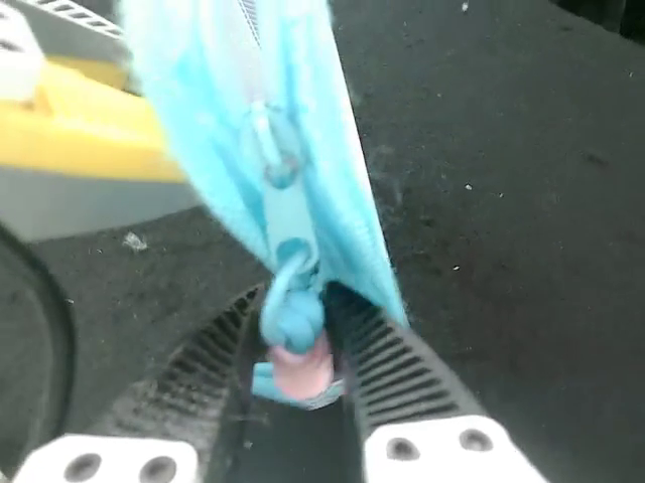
How far away from the viewer does the spot at 397,180 sit?
1. 465 mm
2. 302 mm
3. 717 mm
Answer: 2
does the spot at 555,65 sit closer to the lens than the spot at 374,182 does
1. No
2. Yes
Answer: 1
Need to know how much deeper the spot at 509,51 is than the spot at 72,429.
1. 97 mm
2. 142 mm
Answer: 2
